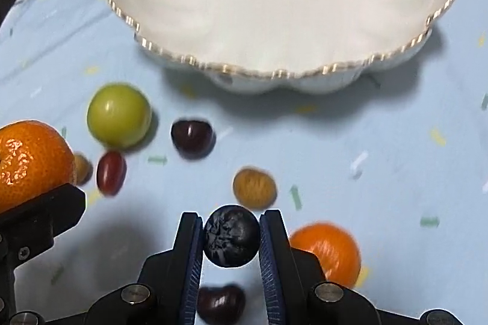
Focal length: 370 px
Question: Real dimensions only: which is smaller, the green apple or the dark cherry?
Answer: the dark cherry

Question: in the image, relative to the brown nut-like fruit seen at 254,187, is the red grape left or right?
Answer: left

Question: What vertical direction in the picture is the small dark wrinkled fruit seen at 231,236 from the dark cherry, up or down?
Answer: down

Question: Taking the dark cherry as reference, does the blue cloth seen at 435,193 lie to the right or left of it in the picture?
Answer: right

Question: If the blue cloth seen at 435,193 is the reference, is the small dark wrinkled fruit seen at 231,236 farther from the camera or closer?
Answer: closer

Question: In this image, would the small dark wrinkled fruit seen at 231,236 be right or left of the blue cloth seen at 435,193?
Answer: left

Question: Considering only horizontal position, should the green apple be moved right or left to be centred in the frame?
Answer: right

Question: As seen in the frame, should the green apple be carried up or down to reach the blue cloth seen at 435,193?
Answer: down

